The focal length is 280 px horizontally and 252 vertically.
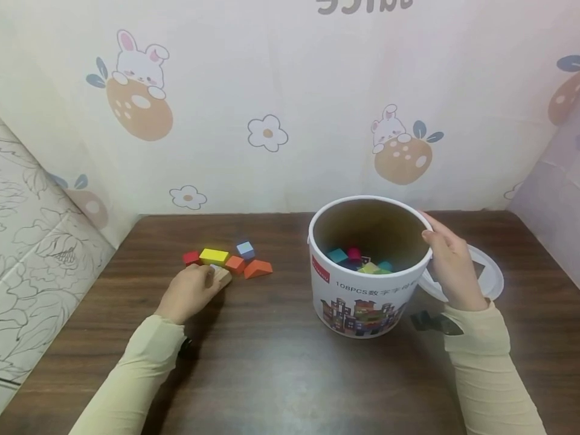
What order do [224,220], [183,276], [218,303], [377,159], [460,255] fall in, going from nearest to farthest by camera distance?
[460,255]
[183,276]
[218,303]
[377,159]
[224,220]

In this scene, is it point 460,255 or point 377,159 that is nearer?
point 460,255

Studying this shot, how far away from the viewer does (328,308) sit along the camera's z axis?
45.3cm

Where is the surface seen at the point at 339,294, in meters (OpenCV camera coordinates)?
(0.072, 0.122, 0.399)

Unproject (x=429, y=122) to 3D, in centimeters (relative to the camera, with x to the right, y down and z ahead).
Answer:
(28.6, -21.6, 55.8)

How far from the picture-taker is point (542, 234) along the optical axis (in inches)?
23.42

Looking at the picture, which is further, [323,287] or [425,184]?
[425,184]

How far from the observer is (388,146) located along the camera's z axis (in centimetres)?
61.6

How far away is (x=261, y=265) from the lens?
60.7 centimetres

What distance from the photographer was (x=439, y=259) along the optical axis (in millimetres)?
347

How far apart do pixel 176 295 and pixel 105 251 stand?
0.343m

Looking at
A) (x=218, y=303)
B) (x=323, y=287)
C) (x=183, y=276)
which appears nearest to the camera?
(x=323, y=287)

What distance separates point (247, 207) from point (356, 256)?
346 mm

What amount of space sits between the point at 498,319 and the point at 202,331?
46.8 centimetres

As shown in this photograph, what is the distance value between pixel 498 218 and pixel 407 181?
0.929 ft

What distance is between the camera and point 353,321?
439 mm

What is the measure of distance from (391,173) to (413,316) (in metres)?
0.373

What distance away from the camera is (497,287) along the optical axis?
52.7cm

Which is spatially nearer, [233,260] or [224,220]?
[233,260]

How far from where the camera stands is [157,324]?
416mm

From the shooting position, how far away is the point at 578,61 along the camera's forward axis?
1.373ft

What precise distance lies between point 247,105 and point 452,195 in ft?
1.798

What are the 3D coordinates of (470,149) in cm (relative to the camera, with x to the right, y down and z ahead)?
(39.1, -16.5, 58.3)
